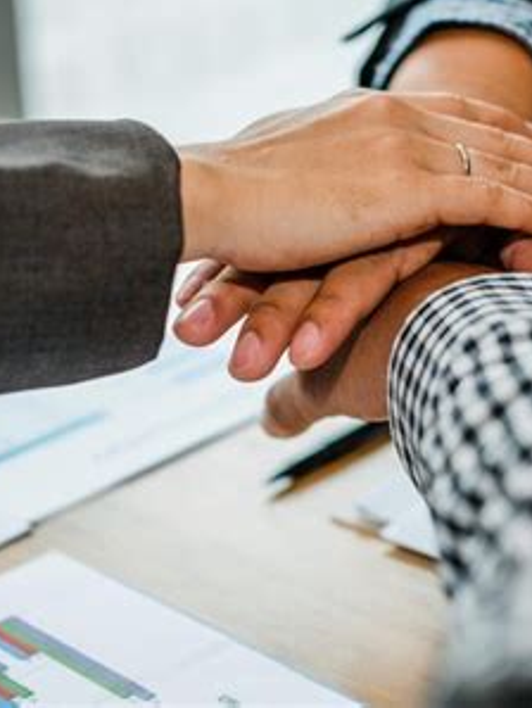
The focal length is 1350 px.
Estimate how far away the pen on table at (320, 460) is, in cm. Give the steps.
Edges: (268, 486), (386, 425)
Real span ~ 9.2 cm
Span in pixels = sqrt((386 - 268)**2 + (486 - 425)**2) = 133 px
Depth = focal length * real span / span in pixels = 1350 * 9.2 / 133 = 93.4 cm
